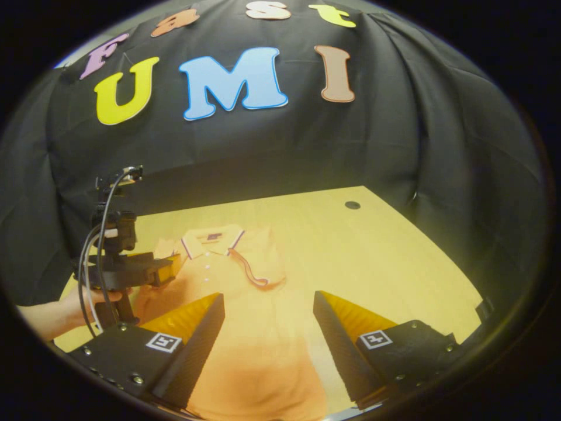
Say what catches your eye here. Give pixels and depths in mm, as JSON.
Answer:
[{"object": "shirt", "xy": [243, 333], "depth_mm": 242}]

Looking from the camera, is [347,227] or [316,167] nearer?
[347,227]

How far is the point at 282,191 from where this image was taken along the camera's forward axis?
2.318ft

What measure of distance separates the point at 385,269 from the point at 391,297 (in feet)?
0.274

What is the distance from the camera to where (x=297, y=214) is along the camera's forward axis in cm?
58.1

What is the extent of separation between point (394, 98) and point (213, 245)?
90.7 cm

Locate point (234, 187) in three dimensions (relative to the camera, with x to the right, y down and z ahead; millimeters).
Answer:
(-167, -96, 660)

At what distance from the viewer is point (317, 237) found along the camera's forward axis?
477mm

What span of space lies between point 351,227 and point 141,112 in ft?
2.738

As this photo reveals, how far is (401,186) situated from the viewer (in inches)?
27.84

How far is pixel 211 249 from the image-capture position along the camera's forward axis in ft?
1.426

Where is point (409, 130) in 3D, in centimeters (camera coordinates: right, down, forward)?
(55.3, -38.6, 58.1)

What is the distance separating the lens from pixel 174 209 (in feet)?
2.116

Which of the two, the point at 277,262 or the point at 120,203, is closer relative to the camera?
the point at 277,262

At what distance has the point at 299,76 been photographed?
19.63 inches

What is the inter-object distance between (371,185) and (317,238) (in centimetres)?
45.9

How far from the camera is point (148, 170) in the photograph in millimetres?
553

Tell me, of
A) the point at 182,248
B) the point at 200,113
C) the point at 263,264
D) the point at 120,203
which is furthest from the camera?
the point at 120,203
